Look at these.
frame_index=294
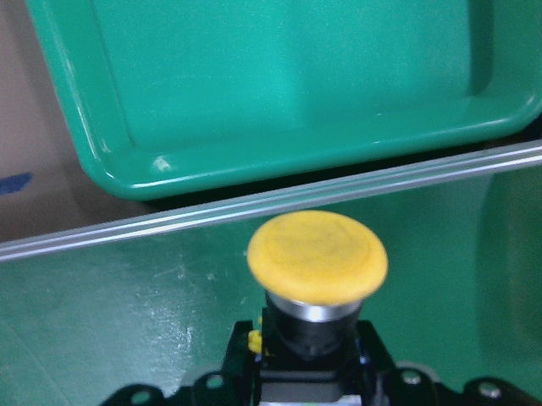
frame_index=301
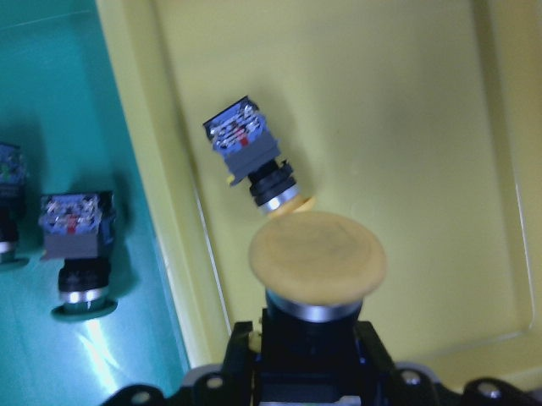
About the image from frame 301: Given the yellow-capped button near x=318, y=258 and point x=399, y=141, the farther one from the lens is point x=399, y=141.
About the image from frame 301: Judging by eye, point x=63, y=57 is 9.8 in from the camera.
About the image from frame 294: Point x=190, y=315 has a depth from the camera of 7.5 in.
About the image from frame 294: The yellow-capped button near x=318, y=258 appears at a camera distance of 4.8 in.
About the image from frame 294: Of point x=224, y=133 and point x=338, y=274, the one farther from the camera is point x=224, y=133.
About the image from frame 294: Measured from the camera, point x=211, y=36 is 8.3 in away.
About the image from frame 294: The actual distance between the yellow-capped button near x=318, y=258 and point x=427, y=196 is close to 3.0 in.
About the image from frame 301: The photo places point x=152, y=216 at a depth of 9.2 in.
